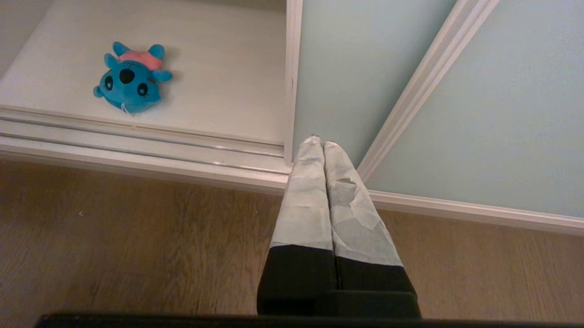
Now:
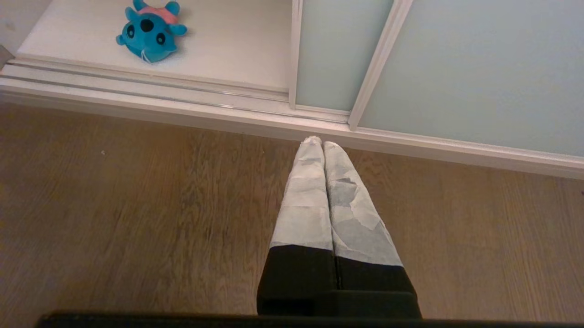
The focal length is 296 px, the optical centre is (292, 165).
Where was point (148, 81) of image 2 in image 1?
[129, 134]
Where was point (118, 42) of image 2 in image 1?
[96, 94]
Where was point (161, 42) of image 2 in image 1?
[143, 93]
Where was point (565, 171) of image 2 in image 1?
out of view
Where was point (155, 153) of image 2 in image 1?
[138, 213]
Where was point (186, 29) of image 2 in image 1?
[171, 75]
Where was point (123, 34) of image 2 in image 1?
[101, 85]
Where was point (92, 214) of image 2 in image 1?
[66, 288]
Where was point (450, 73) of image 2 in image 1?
[468, 151]
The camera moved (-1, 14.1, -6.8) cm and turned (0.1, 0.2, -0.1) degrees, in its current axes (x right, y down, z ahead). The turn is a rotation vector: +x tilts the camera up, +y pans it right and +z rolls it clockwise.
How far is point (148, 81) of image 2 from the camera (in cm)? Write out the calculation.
In image 1: (129, 134)
Lens distortion: small
Without the rotation = (129, 134) rotated by (-0.1, -0.2, 0.1) degrees = (128, 134)
Parallax in y = 134 − 81 = 53 px
Pixels from centre = 134 − 165 = -31 px
Depth = (focal length × move down − pixels from centre × move ahead) ÷ parallax = (296 × 14.1 − (-31) × (-6.8)) ÷ 53 = (4173.6 − 210.8) ÷ 53 = 3962.8 ÷ 53 = 74.8 cm
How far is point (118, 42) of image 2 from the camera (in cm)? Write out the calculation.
In image 1: (96, 94)
Lens distortion: small
Without the rotation = (96, 94) rotated by (-0.1, -0.2, 0.1) degrees = (95, 94)
Parallax in y = 94 − 42 = 52 px
Pixels from centre = 94 − 165 = -71 px
Depth = (focal length × move down − pixels from centre × move ahead) ÷ parallax = (296 × 14.1 − (-71) × (-6.8)) ÷ 52 = (4173.6 − 482.8) ÷ 52 = 3690.8 ÷ 52 = 71.0 cm
